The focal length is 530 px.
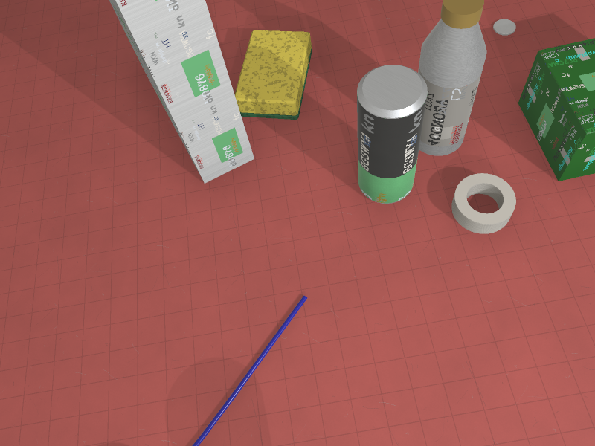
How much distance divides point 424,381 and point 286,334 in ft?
0.393

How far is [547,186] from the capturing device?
49.9cm

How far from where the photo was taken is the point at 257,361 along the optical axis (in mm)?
447

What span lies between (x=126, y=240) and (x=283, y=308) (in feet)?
0.566

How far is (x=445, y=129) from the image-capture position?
0.492 m

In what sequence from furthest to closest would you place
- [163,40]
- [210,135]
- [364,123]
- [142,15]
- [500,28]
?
[500,28] → [210,135] → [364,123] → [163,40] → [142,15]

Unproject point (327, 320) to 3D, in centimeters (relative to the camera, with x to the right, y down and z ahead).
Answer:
(2.6, 8.5, 46.1)

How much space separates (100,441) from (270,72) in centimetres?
38.6

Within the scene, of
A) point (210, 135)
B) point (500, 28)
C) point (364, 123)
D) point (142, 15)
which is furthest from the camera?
point (500, 28)

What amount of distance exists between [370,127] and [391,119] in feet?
0.076

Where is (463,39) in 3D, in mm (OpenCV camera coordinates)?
(128, -142, 411)

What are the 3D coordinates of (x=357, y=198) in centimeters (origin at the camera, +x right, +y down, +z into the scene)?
(5.8, -2.3, 51.5)

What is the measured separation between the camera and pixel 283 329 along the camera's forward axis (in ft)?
1.504

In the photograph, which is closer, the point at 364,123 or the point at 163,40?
the point at 163,40

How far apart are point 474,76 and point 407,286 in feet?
0.608

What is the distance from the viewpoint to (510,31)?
1.943ft

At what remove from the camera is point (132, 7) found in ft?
1.167

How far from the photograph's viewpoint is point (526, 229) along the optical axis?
0.481 meters

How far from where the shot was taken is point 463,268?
1.541ft

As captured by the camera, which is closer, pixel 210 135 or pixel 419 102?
pixel 419 102

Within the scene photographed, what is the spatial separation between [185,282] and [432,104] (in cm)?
27.4

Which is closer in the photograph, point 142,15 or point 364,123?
point 142,15

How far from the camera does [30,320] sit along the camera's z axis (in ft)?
1.613
